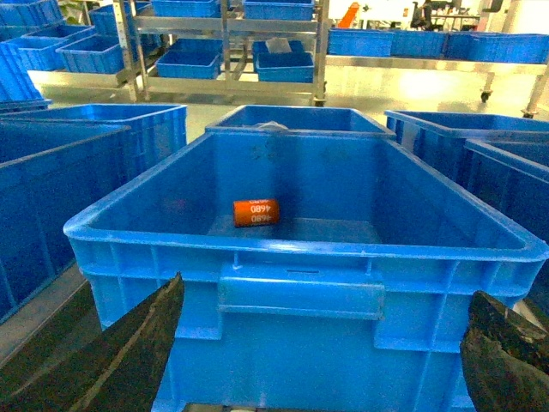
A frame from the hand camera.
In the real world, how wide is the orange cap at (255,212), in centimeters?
Around 4.4 centimeters

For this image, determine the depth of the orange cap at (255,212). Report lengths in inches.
Around 23.5 inches

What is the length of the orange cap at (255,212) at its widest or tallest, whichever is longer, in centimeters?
Around 8.3 centimeters

